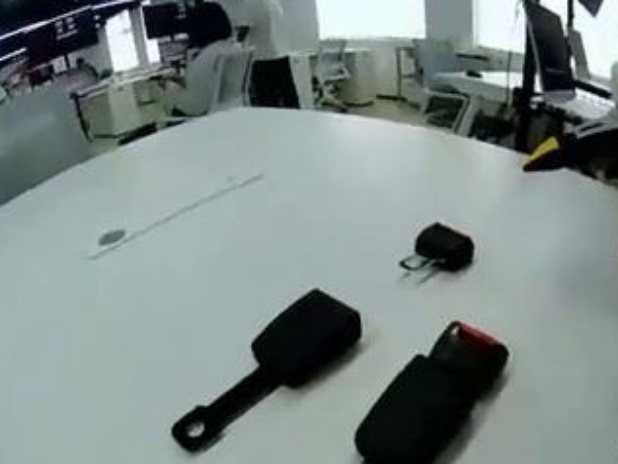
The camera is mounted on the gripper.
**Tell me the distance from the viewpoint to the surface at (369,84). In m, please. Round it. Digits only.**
4.36

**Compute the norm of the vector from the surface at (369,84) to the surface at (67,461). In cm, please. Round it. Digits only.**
460

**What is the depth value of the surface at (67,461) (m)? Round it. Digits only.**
0.22

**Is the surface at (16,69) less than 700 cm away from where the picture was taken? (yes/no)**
Yes.

